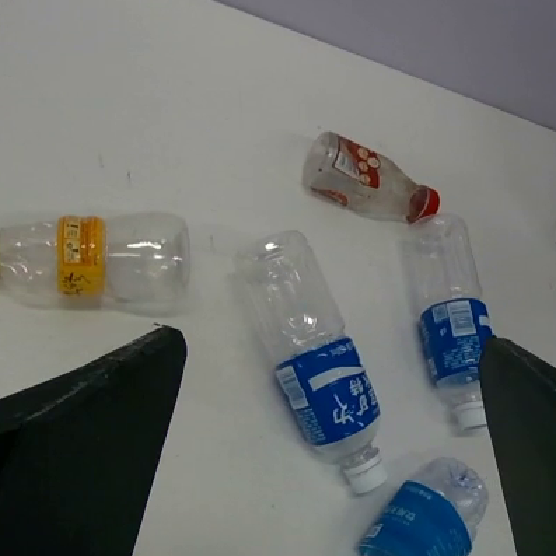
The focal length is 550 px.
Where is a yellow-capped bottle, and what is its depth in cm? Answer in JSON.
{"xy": [129, 256], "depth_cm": 38.5}
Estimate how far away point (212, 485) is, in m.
0.387
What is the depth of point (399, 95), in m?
0.706
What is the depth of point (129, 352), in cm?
12.2
